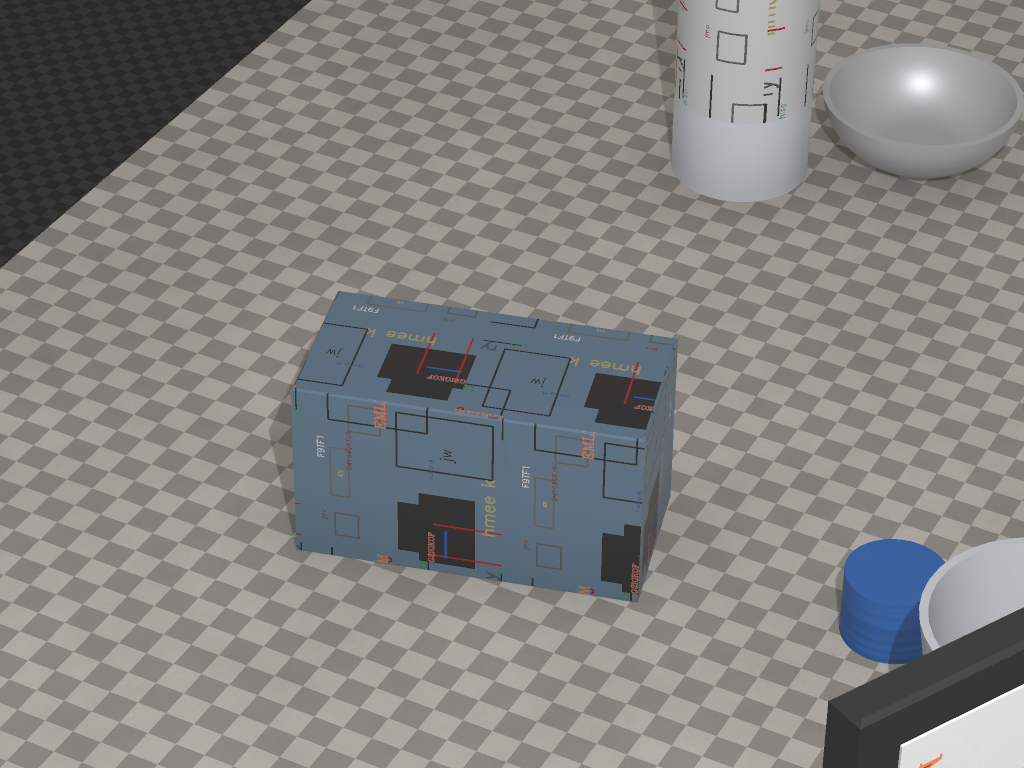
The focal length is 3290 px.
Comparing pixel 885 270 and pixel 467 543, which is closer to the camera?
pixel 467 543

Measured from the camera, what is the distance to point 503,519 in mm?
1202

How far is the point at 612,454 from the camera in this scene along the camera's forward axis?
1.17 m

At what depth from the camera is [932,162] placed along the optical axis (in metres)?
1.41

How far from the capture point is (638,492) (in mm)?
1180

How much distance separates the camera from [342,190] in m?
1.43

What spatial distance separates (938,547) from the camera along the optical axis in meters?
1.24

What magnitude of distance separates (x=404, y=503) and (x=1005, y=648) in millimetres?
686

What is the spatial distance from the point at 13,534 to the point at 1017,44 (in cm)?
56.0

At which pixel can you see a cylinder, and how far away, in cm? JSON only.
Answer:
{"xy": [885, 599], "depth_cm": 117.2}

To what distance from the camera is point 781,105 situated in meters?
1.40

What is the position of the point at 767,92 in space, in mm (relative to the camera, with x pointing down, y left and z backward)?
(-124, -108, -1394)

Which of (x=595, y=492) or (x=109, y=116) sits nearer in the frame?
(x=595, y=492)

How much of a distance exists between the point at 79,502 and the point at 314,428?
114mm

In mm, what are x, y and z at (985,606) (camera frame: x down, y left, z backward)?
(75, -160, -1114)

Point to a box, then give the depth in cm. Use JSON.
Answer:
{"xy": [484, 444], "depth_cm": 118.3}

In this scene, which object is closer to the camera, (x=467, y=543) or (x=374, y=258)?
(x=467, y=543)

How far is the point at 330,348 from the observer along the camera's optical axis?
1.21m

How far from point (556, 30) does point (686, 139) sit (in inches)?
5.67
